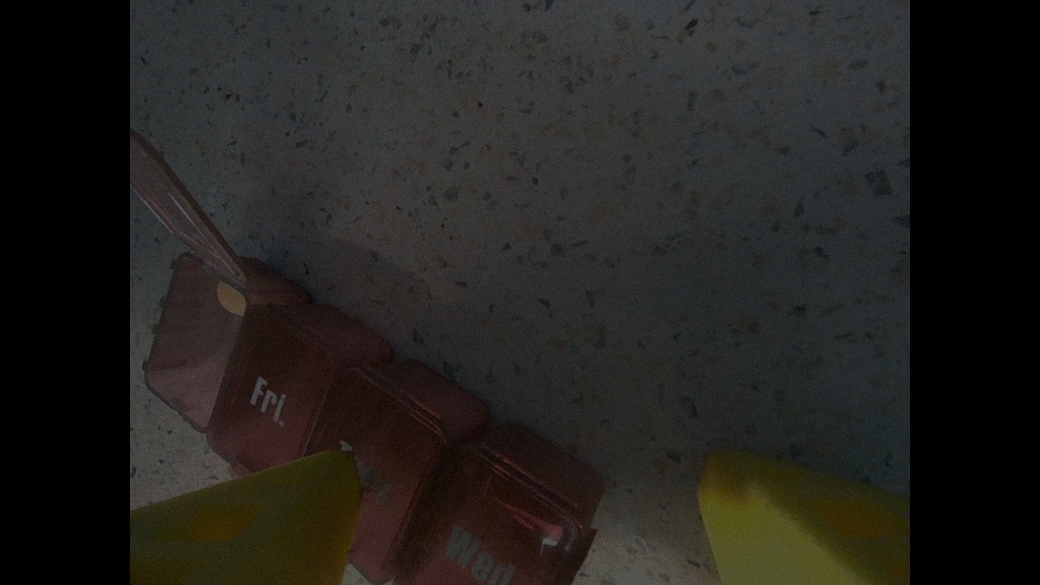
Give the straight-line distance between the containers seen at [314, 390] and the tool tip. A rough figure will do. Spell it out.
five centimetres
